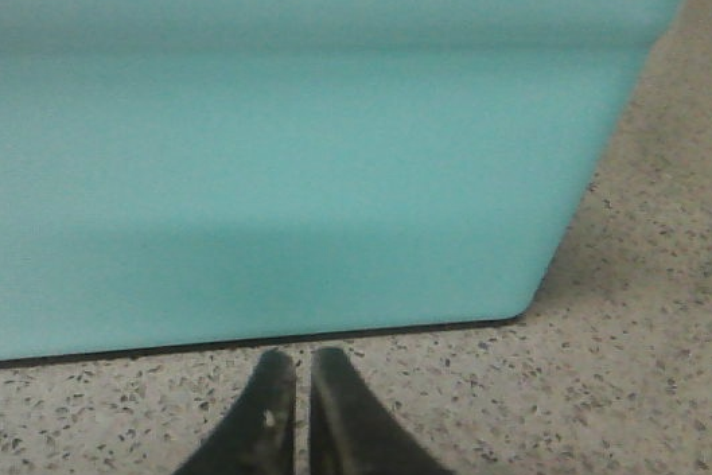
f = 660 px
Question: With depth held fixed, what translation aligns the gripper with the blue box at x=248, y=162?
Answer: 1.1 cm left and 3.7 cm up.

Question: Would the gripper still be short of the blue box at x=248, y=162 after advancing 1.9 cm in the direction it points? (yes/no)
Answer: Yes.

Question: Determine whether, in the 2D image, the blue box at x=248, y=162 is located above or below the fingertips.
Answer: Above.

